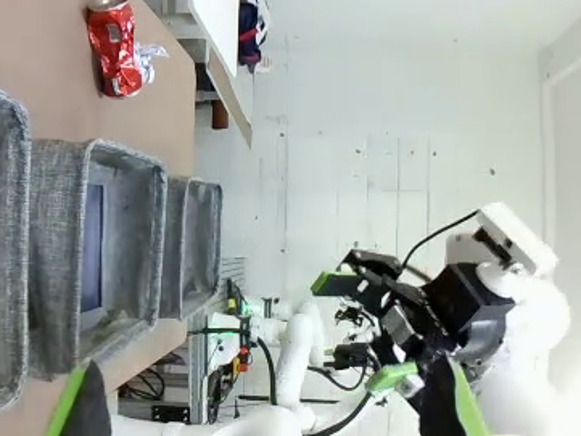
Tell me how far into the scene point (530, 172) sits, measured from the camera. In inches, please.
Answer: 134.6 inches
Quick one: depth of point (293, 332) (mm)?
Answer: 2027 millimetres
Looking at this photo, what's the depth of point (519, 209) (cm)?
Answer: 341.6 centimetres
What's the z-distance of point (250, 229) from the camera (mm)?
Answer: 3490 millimetres
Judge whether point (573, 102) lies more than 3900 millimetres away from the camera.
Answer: no
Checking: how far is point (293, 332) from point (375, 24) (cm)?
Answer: 200.1 centimetres
